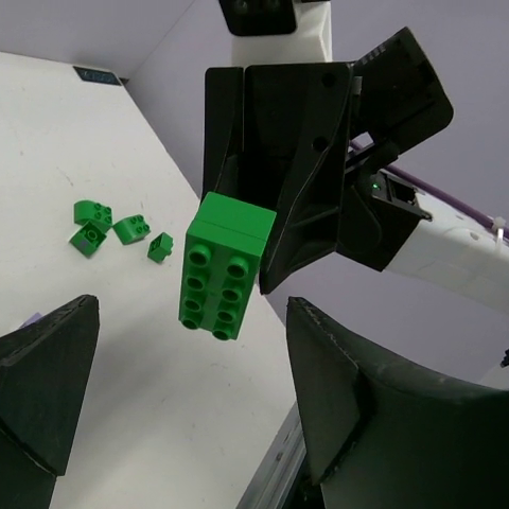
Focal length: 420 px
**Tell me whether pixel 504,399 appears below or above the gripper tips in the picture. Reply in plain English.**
Pixel 504,399 appears below the gripper tips in the picture.

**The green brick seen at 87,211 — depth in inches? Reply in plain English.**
Roughly 21.6 inches.

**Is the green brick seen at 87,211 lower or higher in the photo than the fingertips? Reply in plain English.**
In the photo, the green brick seen at 87,211 appears higher than the fingertips.

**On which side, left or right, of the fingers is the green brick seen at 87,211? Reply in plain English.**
Hmm, left.

